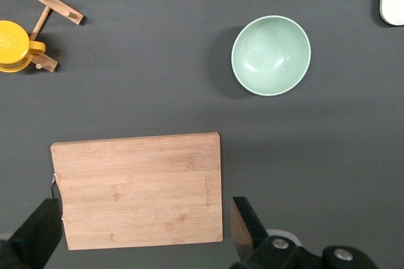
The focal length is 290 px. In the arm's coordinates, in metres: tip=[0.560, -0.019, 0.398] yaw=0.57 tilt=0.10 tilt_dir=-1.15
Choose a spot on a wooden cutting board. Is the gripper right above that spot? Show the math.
Wooden cutting board: pixel (137, 189)
Spot straight below the gripper: (163, 100)
Offset right in the picture ≈ -0.055 m
Offset up in the picture ≈ -0.181 m
Picture right, in the arm's axes = (cos(yaw), sin(yaw)) = (cos(0.57), sin(0.57)) = (0.842, 0.540)
Picture up, in the arm's axes = (-sin(yaw), cos(yaw)) = (-0.540, 0.842)
Move = offset right × picture right + offset up × picture up = -0.055 × (0.842, 0.540) + (-0.181) × (-0.540, 0.842) = (0.051, -0.182) m
Goal = tip + move = (0.560, -0.019) + (0.051, -0.182) = (0.611, -0.201) m
Distance to move = √(0.051² + (-0.182)²) = 0.189 m
Lined up (within 0.02 m)? 0.189 ≥ 0.02, so no
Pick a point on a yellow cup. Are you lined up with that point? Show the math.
Yellow cup: pixel (7, 46)
Spot straight below the gripper: (163, 100)
Offset right in the picture ≈ -0.232 m
Offset up in the picture ≈ 0.103 m
Picture right, in the arm's axes = (cos(yaw), sin(yaw)) = (cos(0.57), sin(0.57)) = (0.842, 0.540)
Picture up, in the arm's axes = (-sin(yaw), cos(yaw)) = (-0.540, 0.842)
Move = offset right × picture right + offset up × picture up = -0.232 × (0.842, 0.540) + 0.103 × (-0.540, 0.842) = (-0.251, -0.039) m
Goal = tip + move = (0.560, -0.019) + (-0.251, -0.039) = (0.309, -0.058) m
Distance to move = √((-0.251)² + (-0.039)²) = 0.254 m
Lined up (within 0.02 m)? 0.254 ≥ 0.02, so no
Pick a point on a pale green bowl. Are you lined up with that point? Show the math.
Pale green bowl: pixel (271, 55)
Spot straight below the gripper: (163, 100)
Offset right in the picture ≈ 0.198 m
Offset up in the picture ≈ 0.083 m
Picture right, in the arm's axes = (cos(yaw), sin(yaw)) = (cos(0.57), sin(0.57)) = (0.842, 0.540)
Picture up, in the arm's axes = (-sin(yaw), cos(yaw)) = (-0.540, 0.842)
Move = offset right × picture right + offset up × picture up = 0.198 × (0.842, 0.540) + 0.083 × (-0.540, 0.842) = (0.122, 0.177) m
Goal = tip + move = (0.560, -0.019) + (0.122, 0.177) = (0.682, 0.158) m
Distance to move = √(0.122² + 0.177²) = 0.215 m
Lined up (within 0.02 m)? 0.215 ≥ 0.02, so no
